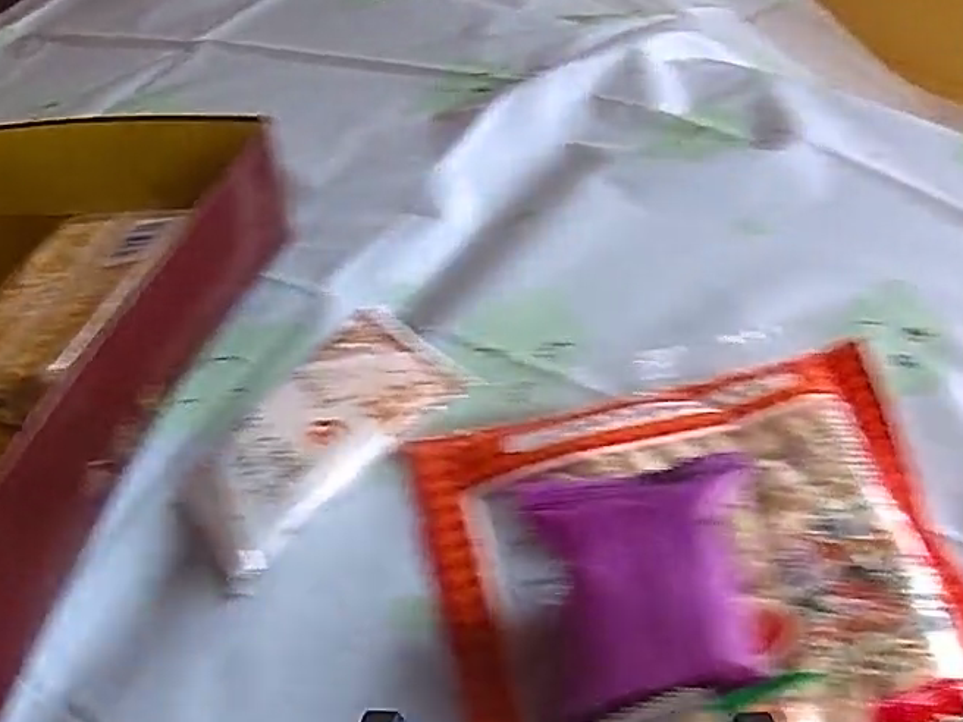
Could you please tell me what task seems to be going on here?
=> Possibly packing or sorting packaged items
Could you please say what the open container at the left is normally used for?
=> Holding or storing items
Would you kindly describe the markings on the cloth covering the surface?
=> The pale cloth has scattered light green patches with small dark marks.
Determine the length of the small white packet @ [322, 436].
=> It's 90 mm long.
